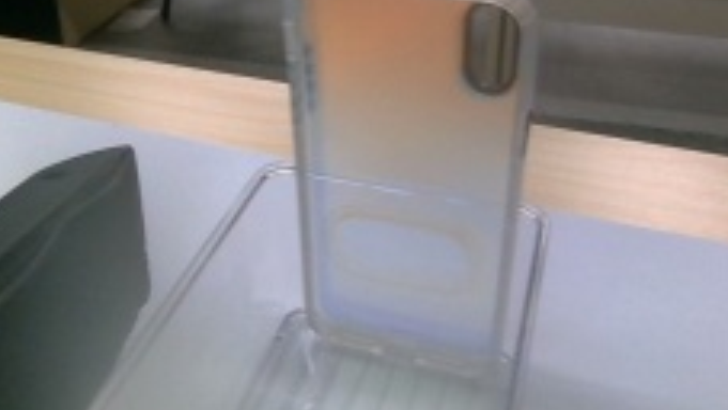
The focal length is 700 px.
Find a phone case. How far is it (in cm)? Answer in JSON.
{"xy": [408, 40], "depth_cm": 19.8}
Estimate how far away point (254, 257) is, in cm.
30.7
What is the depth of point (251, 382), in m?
0.25
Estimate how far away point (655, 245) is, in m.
0.31
